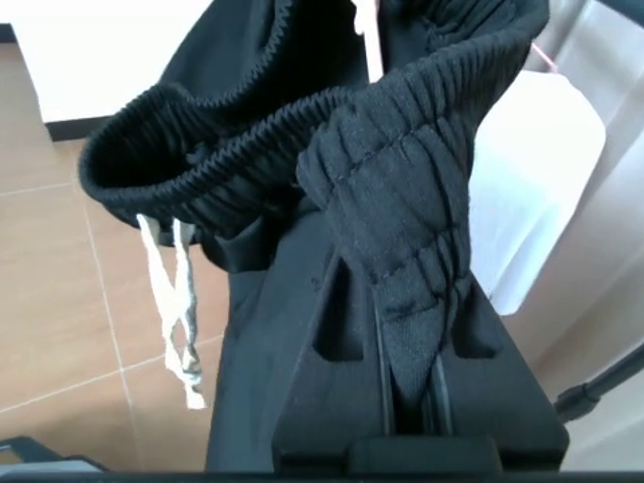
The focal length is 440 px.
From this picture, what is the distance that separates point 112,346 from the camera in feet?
4.265

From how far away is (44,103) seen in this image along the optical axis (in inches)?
67.32

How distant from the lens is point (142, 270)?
148.0 cm

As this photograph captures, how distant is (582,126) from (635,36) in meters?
0.165

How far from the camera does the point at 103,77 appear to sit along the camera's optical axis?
5.696 ft

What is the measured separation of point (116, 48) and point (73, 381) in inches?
47.18

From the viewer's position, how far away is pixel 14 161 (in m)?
1.704

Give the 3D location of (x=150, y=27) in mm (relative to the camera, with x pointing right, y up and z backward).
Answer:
(-638, 805, -1680)

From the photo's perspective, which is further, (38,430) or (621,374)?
(38,430)

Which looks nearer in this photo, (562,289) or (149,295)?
(562,289)

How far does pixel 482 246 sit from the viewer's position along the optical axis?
28.65 inches

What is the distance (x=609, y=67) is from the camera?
61.5 cm

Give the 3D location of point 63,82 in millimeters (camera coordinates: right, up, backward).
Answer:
(-956, 592, -1688)

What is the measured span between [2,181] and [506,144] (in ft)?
5.690

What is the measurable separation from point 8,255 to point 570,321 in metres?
1.600

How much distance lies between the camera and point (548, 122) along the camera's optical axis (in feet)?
1.835

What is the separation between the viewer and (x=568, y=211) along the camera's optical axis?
0.624 meters

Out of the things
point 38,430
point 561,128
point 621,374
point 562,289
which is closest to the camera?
point 621,374

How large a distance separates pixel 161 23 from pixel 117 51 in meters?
0.197

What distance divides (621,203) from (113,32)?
1.727 metres

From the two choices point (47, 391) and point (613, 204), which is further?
point (47, 391)

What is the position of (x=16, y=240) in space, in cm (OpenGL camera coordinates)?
(-97.8, 0.2, -147.3)

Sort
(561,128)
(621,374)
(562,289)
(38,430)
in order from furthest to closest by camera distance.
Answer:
1. (38,430)
2. (562,289)
3. (561,128)
4. (621,374)
